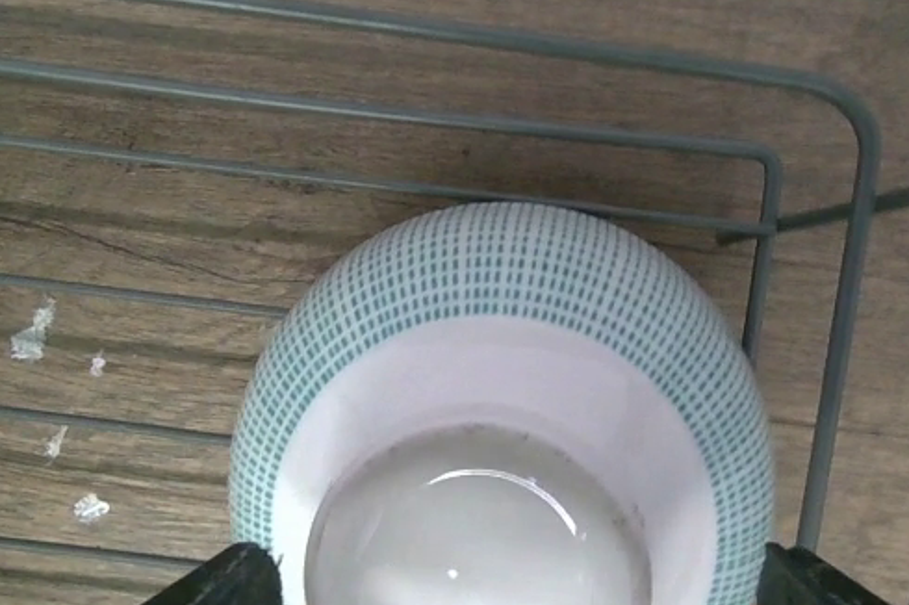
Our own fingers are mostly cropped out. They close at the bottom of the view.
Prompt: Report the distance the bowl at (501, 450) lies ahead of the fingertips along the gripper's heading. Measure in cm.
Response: Roughly 0.6cm

